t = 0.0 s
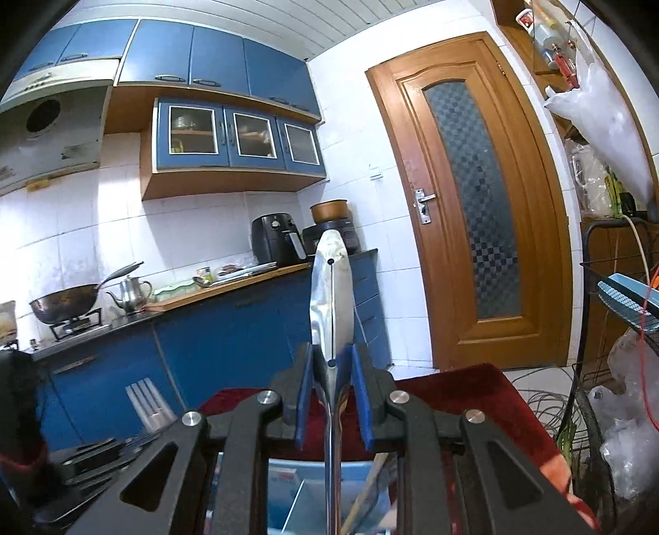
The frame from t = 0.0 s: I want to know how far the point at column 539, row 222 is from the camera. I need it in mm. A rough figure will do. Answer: 865
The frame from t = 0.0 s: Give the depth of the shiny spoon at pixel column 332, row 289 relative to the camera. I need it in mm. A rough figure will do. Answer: 128
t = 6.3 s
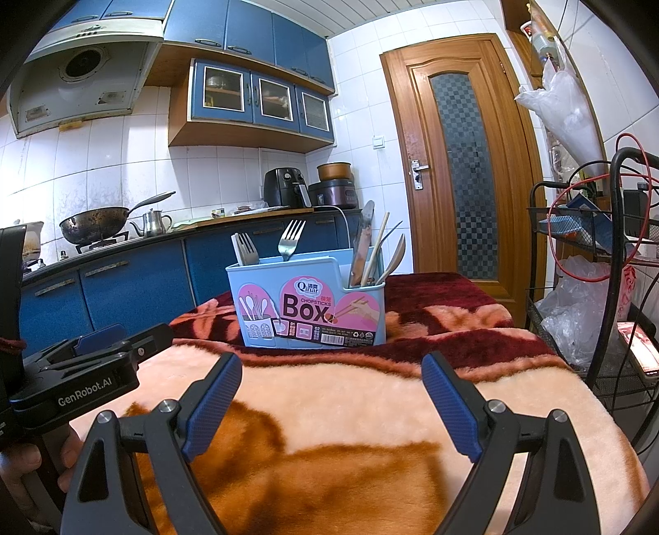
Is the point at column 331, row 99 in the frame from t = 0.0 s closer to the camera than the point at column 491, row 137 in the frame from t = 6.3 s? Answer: No.
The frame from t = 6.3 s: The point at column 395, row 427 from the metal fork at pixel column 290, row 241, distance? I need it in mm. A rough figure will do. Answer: 260
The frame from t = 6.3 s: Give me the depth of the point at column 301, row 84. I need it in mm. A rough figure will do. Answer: 1275
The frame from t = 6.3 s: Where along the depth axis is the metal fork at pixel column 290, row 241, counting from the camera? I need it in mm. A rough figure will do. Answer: 334
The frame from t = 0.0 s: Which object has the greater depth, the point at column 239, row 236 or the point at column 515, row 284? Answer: point at column 239, row 236
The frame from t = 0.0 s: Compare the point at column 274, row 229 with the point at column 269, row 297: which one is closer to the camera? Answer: point at column 269, row 297
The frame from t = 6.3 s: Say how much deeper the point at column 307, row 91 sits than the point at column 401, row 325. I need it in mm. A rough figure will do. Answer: 1017
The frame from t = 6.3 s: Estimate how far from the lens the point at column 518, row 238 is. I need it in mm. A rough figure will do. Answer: 1092
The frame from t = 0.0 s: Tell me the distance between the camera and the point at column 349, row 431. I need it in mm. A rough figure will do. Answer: 311
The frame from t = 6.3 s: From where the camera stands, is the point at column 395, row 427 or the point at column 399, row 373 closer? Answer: point at column 395, row 427
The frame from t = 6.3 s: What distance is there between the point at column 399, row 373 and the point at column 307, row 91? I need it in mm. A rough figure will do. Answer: 1810
